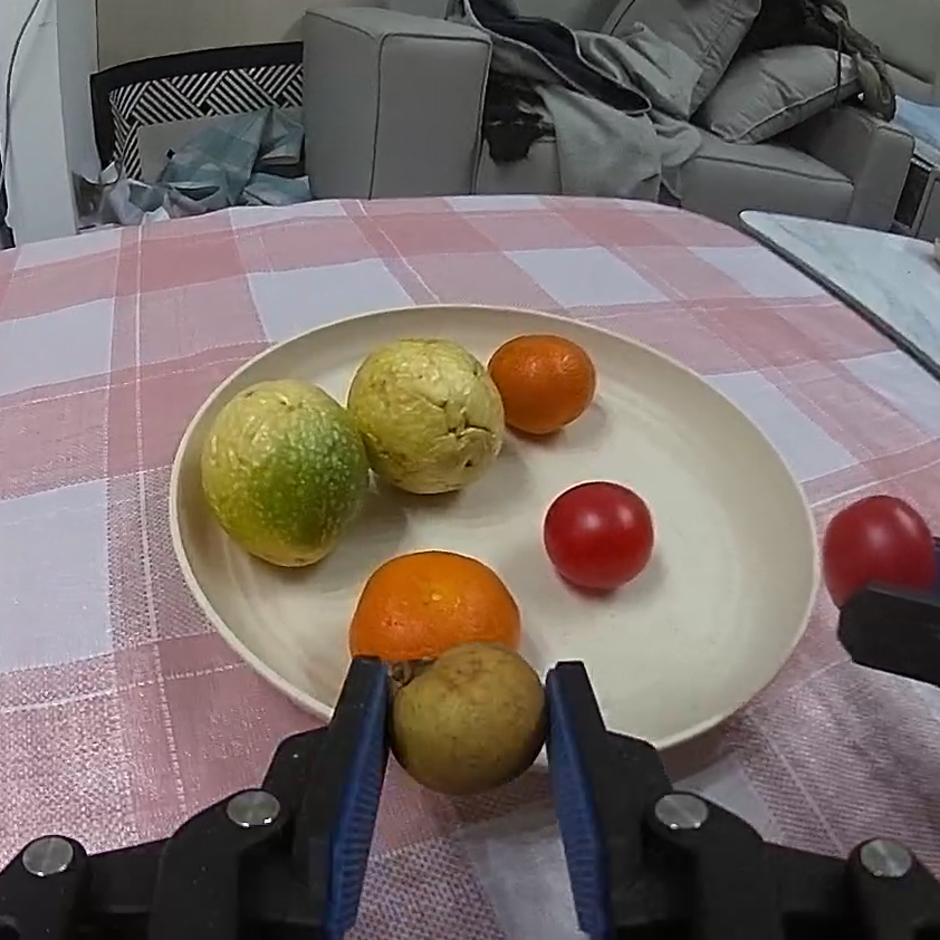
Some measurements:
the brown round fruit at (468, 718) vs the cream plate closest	brown round fruit
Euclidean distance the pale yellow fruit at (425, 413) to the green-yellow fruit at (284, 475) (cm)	4
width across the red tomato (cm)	3
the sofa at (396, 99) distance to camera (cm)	92
